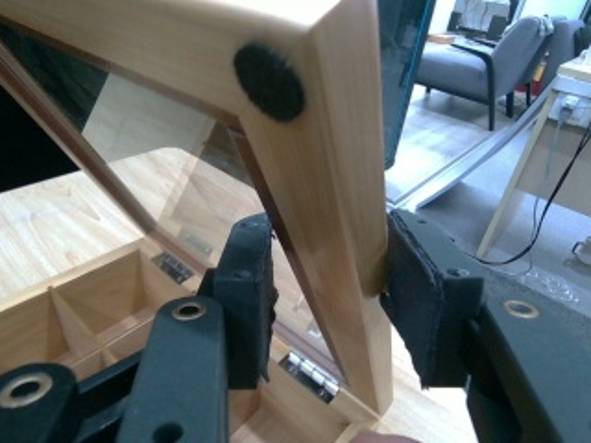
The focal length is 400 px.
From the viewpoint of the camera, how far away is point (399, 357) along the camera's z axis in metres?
0.35

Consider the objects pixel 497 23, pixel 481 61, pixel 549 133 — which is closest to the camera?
pixel 549 133

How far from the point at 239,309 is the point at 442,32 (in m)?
4.26

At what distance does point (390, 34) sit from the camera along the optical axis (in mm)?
1679

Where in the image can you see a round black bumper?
[270,82]

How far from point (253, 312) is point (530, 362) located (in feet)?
0.15

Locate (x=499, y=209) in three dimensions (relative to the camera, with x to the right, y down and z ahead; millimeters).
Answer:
(773, -45, 1510)

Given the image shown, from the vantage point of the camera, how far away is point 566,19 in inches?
111.92

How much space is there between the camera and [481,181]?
220.4cm

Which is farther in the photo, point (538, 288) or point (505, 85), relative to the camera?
point (505, 85)

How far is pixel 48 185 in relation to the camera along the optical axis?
20.39 inches

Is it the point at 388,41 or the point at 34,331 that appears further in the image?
the point at 388,41

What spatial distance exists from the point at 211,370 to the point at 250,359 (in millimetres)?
22

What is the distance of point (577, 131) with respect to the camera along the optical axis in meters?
1.23

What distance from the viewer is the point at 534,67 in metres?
3.12

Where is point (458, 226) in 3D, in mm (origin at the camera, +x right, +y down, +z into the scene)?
(736, 21, 1801)

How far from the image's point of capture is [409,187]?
2064mm

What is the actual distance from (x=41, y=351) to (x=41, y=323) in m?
0.03
